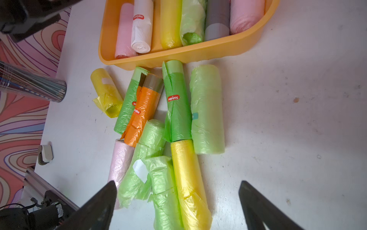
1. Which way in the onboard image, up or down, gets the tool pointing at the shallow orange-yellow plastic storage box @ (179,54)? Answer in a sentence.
In the camera picture, the jaws need to travel toward the shallow orange-yellow plastic storage box @ (179,54) by going up.
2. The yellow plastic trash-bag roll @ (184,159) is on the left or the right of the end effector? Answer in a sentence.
Compared with the jaws, the yellow plastic trash-bag roll @ (184,159) is off to the right.
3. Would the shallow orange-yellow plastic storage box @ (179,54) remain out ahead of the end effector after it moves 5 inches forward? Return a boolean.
True
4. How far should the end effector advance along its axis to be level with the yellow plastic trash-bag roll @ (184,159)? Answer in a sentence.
Moving straight along its axis, the tool tip reaches the level of the yellow plastic trash-bag roll @ (184,159) after 4.0 inches.
